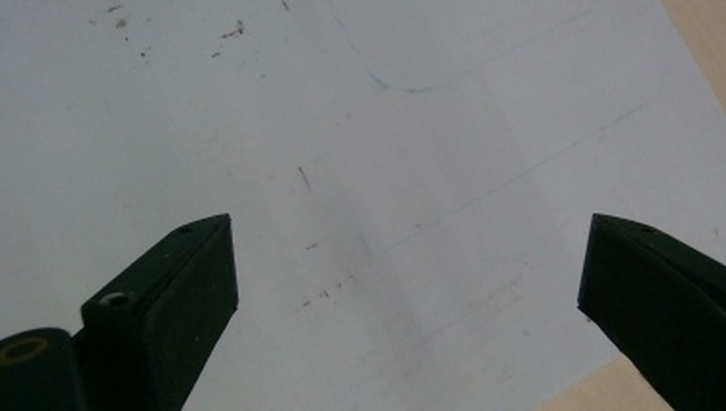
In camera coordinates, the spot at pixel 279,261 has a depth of twenty-three centimetres.
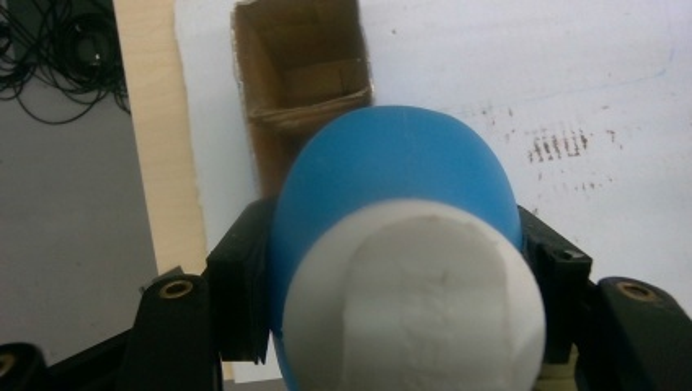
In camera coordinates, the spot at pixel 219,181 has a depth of forty-six centimetres.
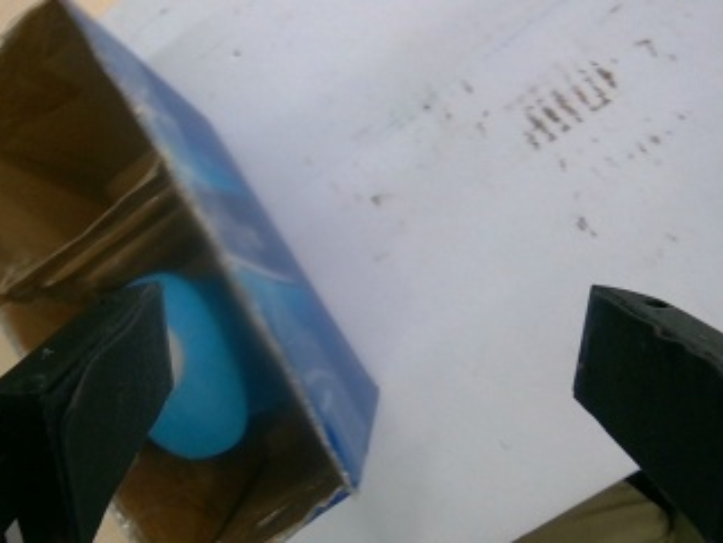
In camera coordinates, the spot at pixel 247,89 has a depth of thirty-seven centimetres.
